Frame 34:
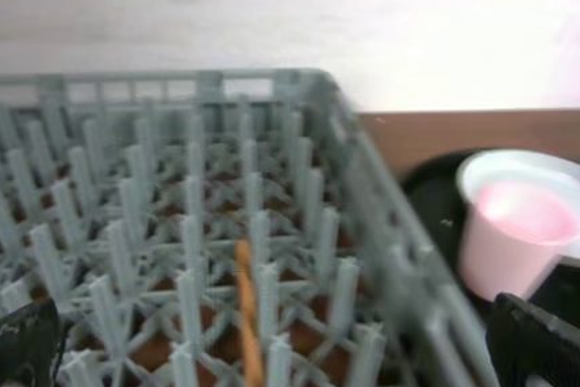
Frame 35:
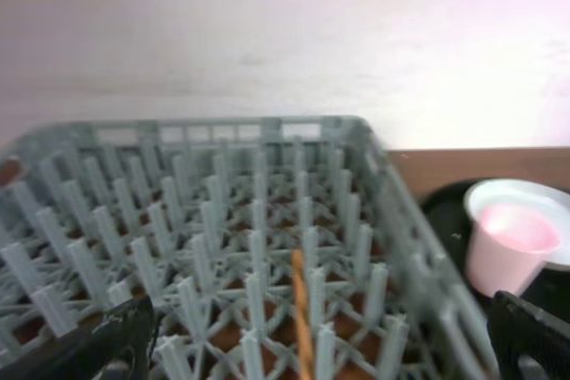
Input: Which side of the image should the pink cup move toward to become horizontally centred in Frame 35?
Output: Left.
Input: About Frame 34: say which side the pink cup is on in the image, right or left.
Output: Right.
